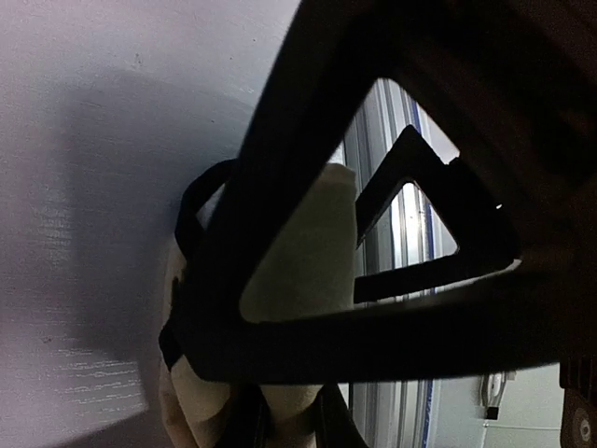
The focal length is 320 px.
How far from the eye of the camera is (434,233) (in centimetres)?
21.5

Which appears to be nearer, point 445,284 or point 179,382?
point 179,382

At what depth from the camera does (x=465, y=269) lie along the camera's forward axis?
10.1cm

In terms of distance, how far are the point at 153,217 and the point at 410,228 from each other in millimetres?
157

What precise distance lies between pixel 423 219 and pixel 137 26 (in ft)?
0.665

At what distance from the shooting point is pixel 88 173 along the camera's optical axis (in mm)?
71

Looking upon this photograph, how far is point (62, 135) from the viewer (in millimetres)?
65

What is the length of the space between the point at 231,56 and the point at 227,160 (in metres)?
0.043

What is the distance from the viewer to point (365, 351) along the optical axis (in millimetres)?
37

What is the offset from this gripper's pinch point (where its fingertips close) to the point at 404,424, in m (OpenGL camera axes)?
(0.075, -0.081, -0.075)

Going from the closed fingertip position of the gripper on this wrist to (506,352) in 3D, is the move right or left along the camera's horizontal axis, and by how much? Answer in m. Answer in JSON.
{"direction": "right", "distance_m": 0.024}

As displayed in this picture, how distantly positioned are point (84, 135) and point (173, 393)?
0.074 meters

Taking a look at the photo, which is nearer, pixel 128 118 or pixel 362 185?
pixel 128 118

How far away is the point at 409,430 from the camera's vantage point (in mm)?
175

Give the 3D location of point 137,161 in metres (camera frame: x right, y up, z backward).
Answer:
(-0.043, 0.016, -0.081)

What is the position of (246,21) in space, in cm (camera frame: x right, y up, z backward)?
(-1.9, 8.5, -11.9)

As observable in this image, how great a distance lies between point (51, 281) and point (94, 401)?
3.3 centimetres

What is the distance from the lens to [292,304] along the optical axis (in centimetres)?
6.8

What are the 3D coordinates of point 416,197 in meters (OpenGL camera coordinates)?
(0.086, 0.014, -0.204)

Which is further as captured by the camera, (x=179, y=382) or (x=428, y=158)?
(x=428, y=158)

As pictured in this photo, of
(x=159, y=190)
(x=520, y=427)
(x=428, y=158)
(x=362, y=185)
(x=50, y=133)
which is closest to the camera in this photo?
(x=50, y=133)

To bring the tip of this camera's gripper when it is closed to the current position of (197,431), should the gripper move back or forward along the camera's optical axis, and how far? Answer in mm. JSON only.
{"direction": "back", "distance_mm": 27}

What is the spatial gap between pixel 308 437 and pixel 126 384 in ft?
0.166

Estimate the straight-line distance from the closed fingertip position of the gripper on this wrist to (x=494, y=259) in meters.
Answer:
0.083

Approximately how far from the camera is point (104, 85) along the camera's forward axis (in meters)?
0.074

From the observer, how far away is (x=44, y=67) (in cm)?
6.0

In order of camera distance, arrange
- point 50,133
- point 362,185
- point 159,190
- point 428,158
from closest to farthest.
point 50,133
point 159,190
point 428,158
point 362,185
